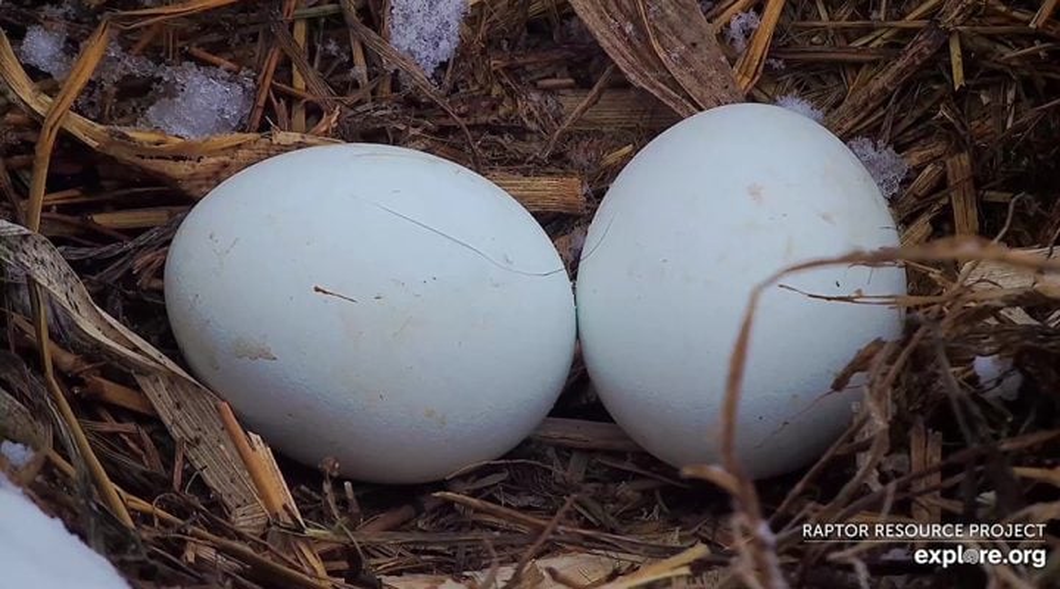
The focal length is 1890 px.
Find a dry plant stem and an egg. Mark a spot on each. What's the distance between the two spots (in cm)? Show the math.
Dry plant stem: pixel (36, 290), depth ~ 33.8 cm
Egg: pixel (374, 309), depth ~ 32.6 cm
Gap in the image plane ~ 6.2 cm
Depth gap = 33.8 - 32.6 = 1.2 cm
Straight-line distance = sqrt(gap in the image plane**2 + depth gap**2) = sqrt(6.2**2 + 1.2**2) = 6.3 cm
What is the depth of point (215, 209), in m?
0.337
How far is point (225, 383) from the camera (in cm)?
33.8
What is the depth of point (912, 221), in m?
0.381
